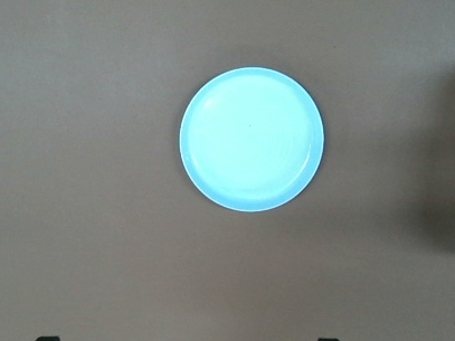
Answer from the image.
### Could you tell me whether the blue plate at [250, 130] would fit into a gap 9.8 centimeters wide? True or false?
false

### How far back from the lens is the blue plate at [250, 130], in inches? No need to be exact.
22 inches

